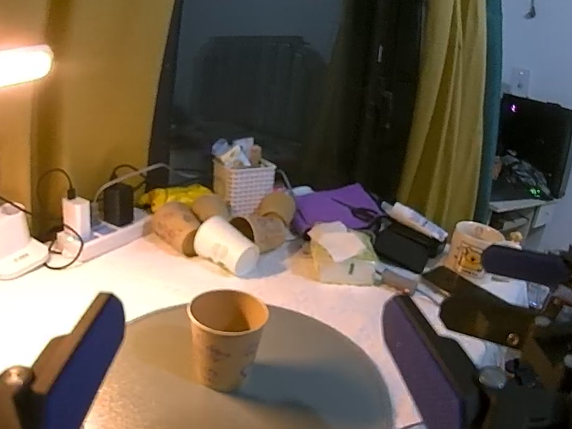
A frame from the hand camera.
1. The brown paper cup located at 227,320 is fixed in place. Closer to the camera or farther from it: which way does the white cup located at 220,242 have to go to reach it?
closer
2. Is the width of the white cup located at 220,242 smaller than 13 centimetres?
Yes.
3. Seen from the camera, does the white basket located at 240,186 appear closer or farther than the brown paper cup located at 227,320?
farther
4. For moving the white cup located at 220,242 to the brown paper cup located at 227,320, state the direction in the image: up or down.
down
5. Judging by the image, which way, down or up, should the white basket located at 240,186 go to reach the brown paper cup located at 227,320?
down
